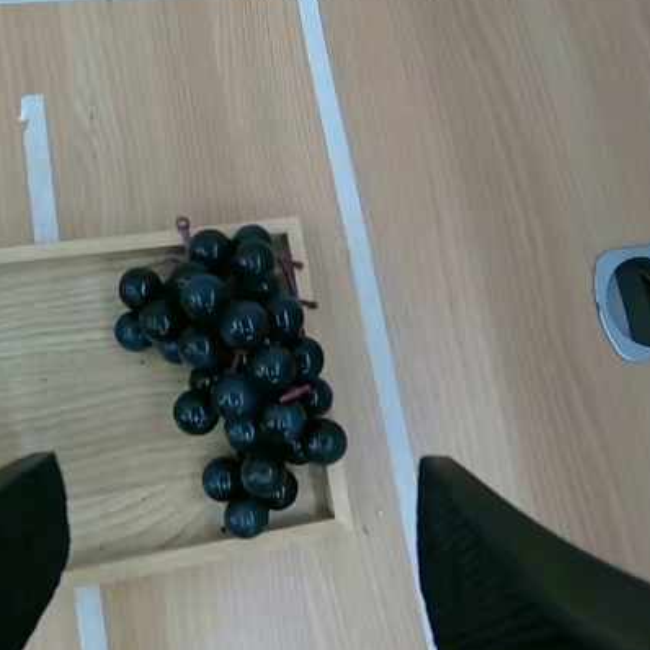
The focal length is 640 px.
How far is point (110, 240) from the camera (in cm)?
31.1
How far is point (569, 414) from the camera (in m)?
0.356
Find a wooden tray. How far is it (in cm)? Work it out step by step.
Pixel: (41, 379)
Edges: (88, 240), (152, 570)
Size in pixels = sqrt((152 - 88)**2 + (570 - 240)**2) = 336 px
Real size ~ 15.8 cm
Depth = focal length * real size / size in pixels = 640 * 15.8 / 336 = 30.1 cm
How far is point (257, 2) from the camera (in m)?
0.376
